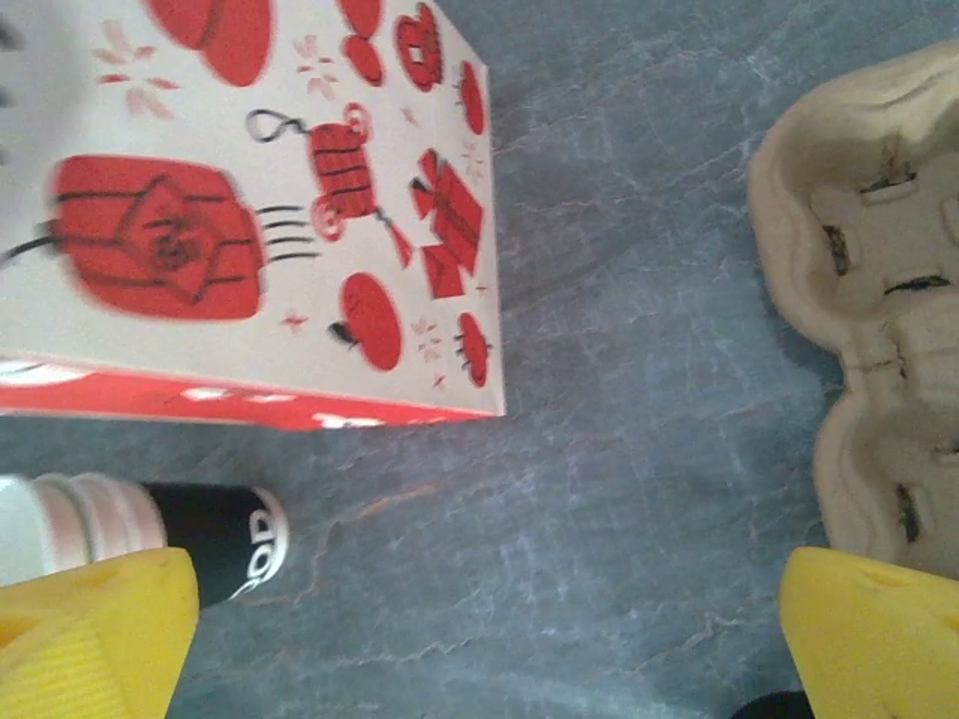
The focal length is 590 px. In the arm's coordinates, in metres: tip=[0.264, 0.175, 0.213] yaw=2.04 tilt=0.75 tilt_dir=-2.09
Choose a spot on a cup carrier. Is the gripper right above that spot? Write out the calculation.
Cup carrier: pixel (884, 196)
Spot straight below the gripper: (685, 491)
Error right in the picture ~ 0.087 m
Error up in the picture ~ 0.124 m
Picture right, in the arm's axes = (cos(yaw), sin(yaw)) = (cos(2.04), sin(2.04)) = (-0.452, 0.892)
Picture up, in the arm's axes = (-sin(yaw), cos(yaw)) = (-0.892, -0.452)
Move = error right * picture right + error up * picture up = 0.087 * (-0.452, 0.892) + 0.124 * (-0.892, -0.452) = (-0.150, 0.022) m
Target = tip + move = (0.264, 0.175) + (-0.150, 0.022) = (0.114, 0.197) m
Length of the move = sqrt((-0.150)**2 + 0.022**2) = 0.152 m
Lined up (within 0.02 m)? 0.152 >= 0.02, so no
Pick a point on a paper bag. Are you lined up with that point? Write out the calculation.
Paper bag: pixel (256, 225)
Spot straight below the gripper: (685, 491)
Error right in the picture ~ -0.096 m
Error up in the picture ~ 0.087 m
Picture right, in the arm's axes = (cos(yaw), sin(yaw)) = (cos(2.04), sin(2.04)) = (-0.452, 0.892)
Picture up, in the arm's axes = (-sin(yaw), cos(yaw)) = (-0.892, -0.452)
Move = error right * picture right + error up * picture up = -0.096 * (-0.452, 0.892) + 0.087 * (-0.892, -0.452) = (-0.034, -0.125) m
Target = tip + move = (0.264, 0.175) + (-0.034, -0.125) = (0.230, 0.050) m
Length of the move = sqrt((-0.034)**2 + (-0.125)**2) = 0.130 m
Lined up (within 0.02 m)? 0.130 >= 0.02, so no
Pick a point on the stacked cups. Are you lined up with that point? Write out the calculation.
Stacked cups: pixel (197, 531)
Spot straight below the gripper: (685, 491)
Error right in the picture ~ -0.235 m
Error up in the picture ~ -0.023 m
Picture right, in the arm's axes = (cos(yaw), sin(yaw)) = (cos(2.04), sin(2.04)) = (-0.452, 0.892)
Picture up, in the arm's axes = (-sin(yaw), cos(yaw)) = (-0.892, -0.452)
Move = error right * picture right + error up * picture up = -0.235 * (-0.452, 0.892) + (-0.023) * (-0.892, -0.452) = (0.127, -0.199) m
Target = tip + move = (0.264, 0.175) + (0.127, -0.199) = (0.391, -0.024) m
Length of the move = sqrt(0.127**2 + (-0.199)**2) = 0.236 m
Lined up (within 0.02 m)? 0.236 >= 0.02, so no
